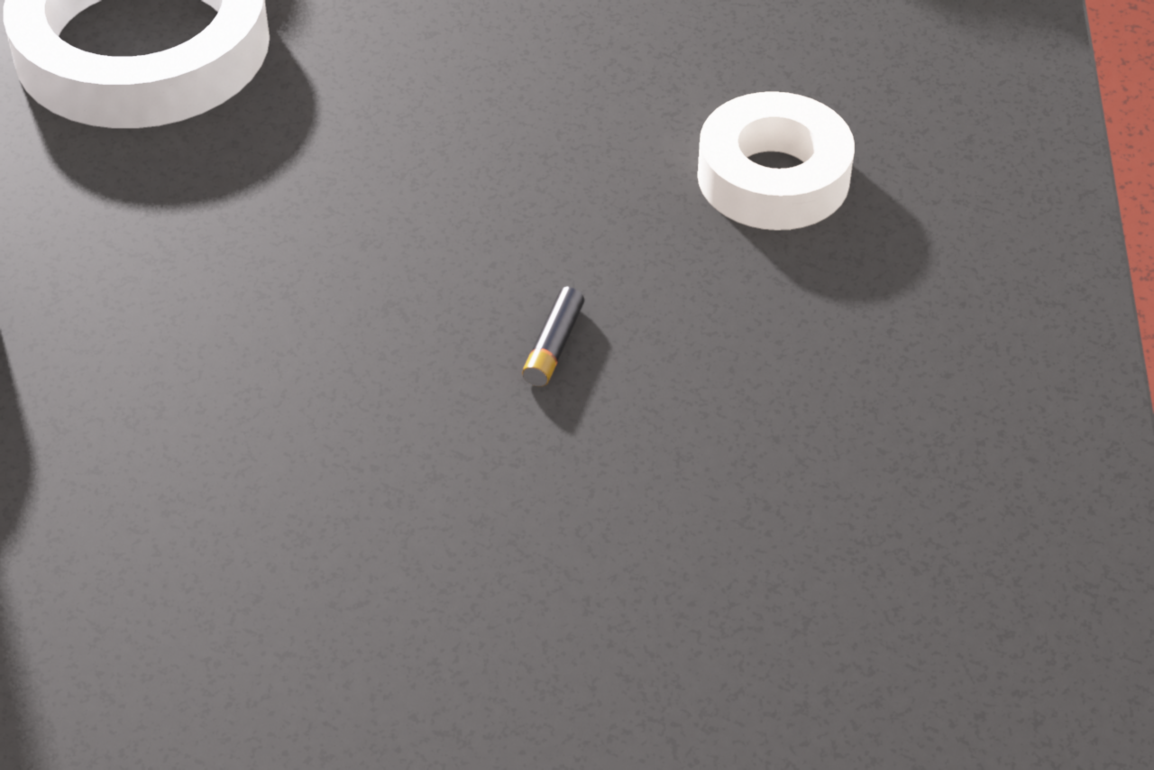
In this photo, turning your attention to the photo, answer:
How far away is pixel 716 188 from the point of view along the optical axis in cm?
86.3

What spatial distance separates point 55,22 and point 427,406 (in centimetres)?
27.5

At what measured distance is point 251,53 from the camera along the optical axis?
0.92 metres

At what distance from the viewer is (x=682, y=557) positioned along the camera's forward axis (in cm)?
75.2

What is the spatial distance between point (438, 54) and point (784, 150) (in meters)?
0.16

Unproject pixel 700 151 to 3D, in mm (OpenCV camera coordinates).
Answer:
(50, -95, 872)

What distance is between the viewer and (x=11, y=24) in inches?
35.76

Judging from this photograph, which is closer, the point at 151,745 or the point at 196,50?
the point at 151,745

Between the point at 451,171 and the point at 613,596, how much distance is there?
0.736 ft

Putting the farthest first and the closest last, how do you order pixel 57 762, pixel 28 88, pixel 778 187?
pixel 28 88 → pixel 778 187 → pixel 57 762

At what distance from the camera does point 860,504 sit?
0.77 metres

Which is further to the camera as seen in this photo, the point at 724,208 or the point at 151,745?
the point at 724,208

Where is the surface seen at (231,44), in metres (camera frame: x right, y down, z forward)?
(-0.145, -0.142, 0.900)

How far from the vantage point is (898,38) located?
0.94 m

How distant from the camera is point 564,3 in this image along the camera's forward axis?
0.96 m

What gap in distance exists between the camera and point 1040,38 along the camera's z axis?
0.94 meters

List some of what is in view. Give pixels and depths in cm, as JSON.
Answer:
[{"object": "battery", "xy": [553, 336], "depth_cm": 80.8}]

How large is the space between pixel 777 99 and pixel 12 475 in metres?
0.34
